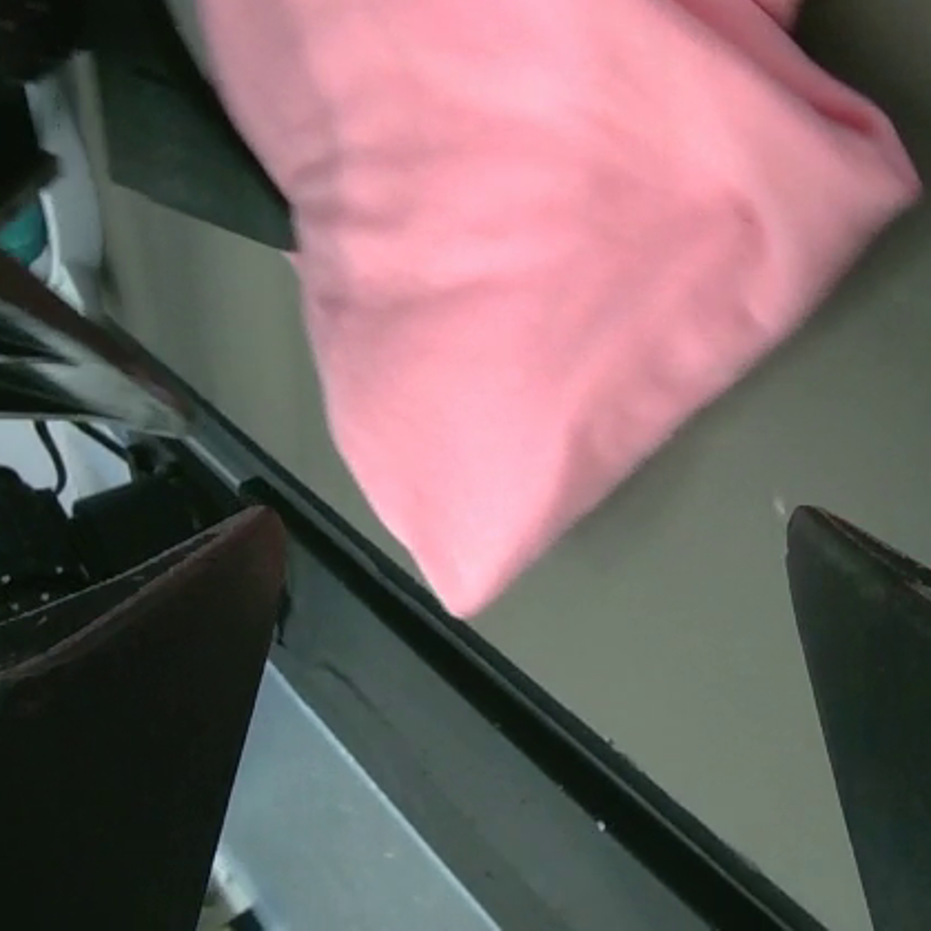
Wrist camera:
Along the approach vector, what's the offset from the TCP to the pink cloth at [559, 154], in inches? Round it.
4 in
